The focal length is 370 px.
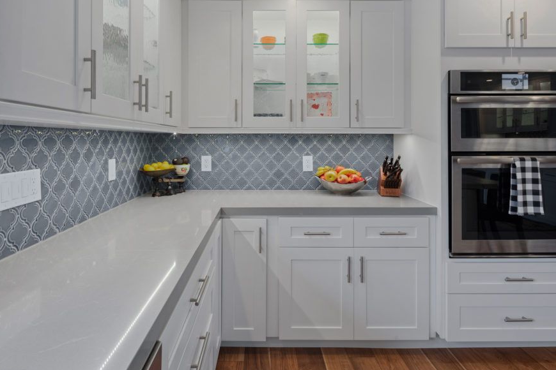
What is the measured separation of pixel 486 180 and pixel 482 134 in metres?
0.26

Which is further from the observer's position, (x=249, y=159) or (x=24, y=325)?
(x=249, y=159)

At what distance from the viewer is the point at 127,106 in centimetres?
140

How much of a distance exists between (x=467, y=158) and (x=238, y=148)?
1511mm

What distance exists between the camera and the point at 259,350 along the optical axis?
221 centimetres

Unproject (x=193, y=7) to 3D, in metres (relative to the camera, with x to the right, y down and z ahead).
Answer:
(-0.55, -1.17, 2.40)

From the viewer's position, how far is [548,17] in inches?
82.7

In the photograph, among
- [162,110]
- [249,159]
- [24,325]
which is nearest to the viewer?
[24,325]

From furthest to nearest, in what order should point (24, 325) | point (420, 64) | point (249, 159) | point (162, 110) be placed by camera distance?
1. point (249, 159)
2. point (420, 64)
3. point (162, 110)
4. point (24, 325)

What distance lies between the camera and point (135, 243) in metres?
1.30

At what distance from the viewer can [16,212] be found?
1.20 m

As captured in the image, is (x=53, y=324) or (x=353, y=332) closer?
(x=53, y=324)

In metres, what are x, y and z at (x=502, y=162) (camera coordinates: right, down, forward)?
(1.23, -0.13, 2.05)

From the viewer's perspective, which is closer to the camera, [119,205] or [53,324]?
[53,324]

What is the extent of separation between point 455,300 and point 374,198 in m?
0.75

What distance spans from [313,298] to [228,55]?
1.63 m

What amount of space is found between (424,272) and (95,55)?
197cm

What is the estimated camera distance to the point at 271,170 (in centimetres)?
276

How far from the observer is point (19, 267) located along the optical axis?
3.49ft

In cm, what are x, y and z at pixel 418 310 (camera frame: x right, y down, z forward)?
(82, 73, 219)

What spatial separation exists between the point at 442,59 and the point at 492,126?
467mm

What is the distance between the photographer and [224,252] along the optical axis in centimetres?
214

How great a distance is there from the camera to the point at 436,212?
2.14m
